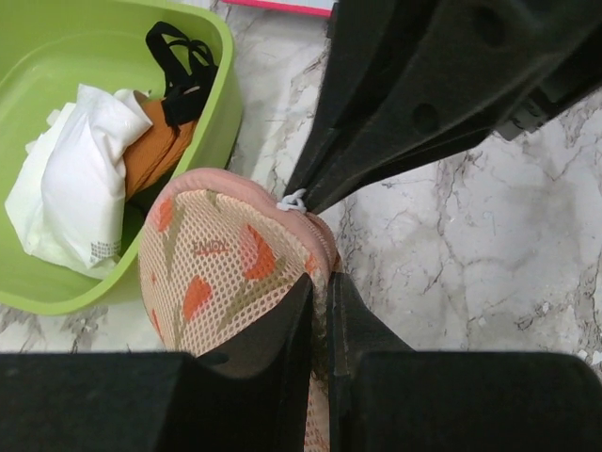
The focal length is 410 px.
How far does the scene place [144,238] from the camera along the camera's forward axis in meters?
0.217

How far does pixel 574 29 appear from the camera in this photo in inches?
2.32

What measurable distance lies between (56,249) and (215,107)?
0.666ft

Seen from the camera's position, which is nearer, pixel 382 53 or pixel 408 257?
pixel 382 53

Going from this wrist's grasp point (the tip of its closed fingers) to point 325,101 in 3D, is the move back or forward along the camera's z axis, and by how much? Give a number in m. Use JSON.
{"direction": "back", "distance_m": 0.028}

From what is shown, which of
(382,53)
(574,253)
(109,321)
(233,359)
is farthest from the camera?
(109,321)

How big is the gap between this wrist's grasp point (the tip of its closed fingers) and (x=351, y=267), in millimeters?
178

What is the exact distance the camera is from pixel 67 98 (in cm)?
48.7

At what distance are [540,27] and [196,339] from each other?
6.23 inches

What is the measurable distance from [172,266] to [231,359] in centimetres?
12.9

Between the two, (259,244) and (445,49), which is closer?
(445,49)

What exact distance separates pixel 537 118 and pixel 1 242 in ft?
1.602

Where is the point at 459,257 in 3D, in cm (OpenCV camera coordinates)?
(12.1, 2.4, 30.1)

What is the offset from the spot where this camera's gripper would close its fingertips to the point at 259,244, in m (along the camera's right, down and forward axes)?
(-0.025, -0.013, 0.016)

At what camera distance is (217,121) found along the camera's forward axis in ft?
1.095

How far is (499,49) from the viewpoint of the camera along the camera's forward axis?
2.64 inches

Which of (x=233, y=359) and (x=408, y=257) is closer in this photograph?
(x=233, y=359)

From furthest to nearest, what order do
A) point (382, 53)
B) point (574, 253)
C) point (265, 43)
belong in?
point (265, 43), point (574, 253), point (382, 53)

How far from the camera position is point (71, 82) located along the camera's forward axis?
1.622 feet

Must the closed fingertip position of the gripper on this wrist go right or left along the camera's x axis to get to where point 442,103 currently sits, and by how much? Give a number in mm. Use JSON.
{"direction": "right", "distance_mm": 23}

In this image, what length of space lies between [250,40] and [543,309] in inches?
15.00

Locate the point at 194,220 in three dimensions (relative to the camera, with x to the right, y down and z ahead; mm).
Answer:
(-47, -2, 189)

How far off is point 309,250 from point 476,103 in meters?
0.072

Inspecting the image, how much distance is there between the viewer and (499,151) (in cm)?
32.1

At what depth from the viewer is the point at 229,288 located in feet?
0.560

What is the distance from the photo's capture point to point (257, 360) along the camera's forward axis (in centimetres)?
7.4

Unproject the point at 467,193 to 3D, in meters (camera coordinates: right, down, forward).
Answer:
(0.134, -0.026, 0.316)
